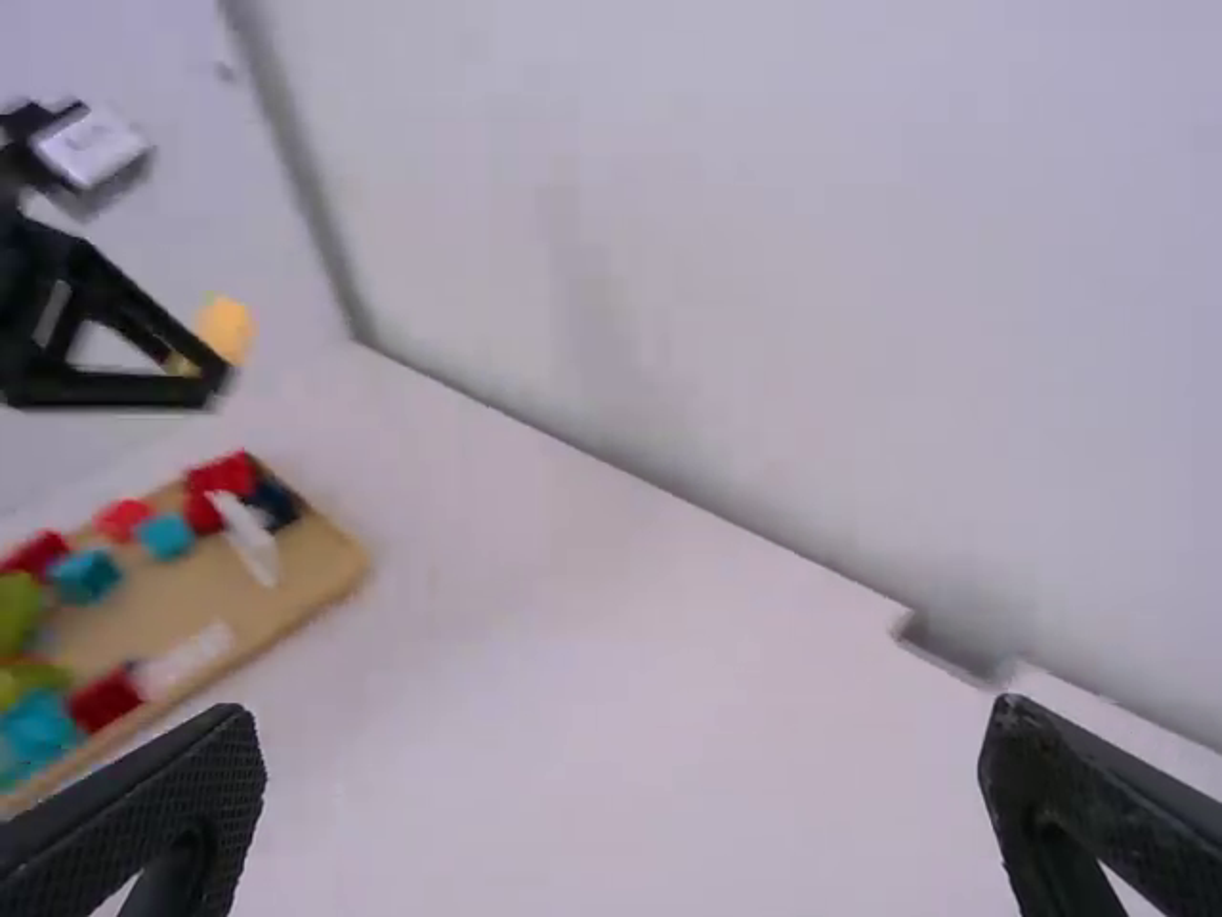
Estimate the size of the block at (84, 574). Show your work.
Actual span ~ 3.9 cm
Endpoints: (73, 555), (99, 599)
Span in pixels = sqrt((99 - 73)**2 + (599 - 555)**2) = 51 px
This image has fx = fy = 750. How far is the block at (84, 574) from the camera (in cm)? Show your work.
Depth = focal length * actual span / span in pixels = 750 * 3.9 / 51 = 57.4 cm
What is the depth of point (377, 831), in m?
0.391
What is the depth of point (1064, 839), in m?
0.080
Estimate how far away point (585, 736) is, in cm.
42.1
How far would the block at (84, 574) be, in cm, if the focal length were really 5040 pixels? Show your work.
Depth = focal length * actual span / span in pixels = 5040 * 3.9 / 51 = 385.4 cm
